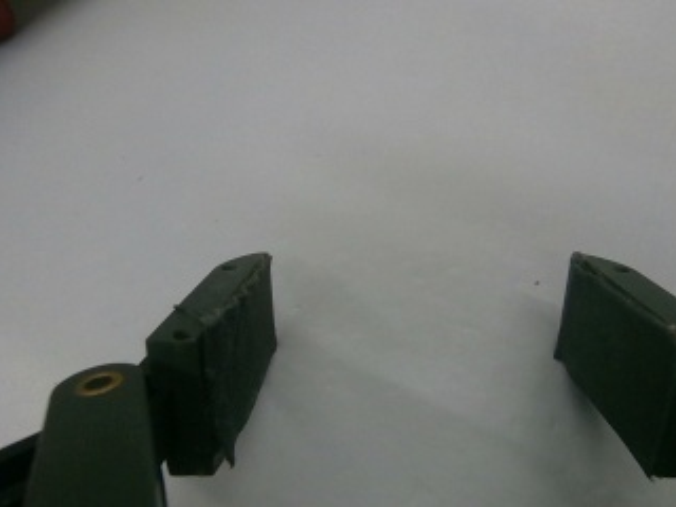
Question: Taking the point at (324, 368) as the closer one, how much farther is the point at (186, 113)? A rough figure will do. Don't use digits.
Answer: Forty-two millimetres.

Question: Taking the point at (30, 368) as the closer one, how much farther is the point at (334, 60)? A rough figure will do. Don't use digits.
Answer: Forty-four millimetres.

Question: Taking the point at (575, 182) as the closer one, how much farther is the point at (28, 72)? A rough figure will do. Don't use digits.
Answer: Thirty-six millimetres.

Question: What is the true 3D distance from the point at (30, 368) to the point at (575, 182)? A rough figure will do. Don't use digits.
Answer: One hundred forty-two millimetres.

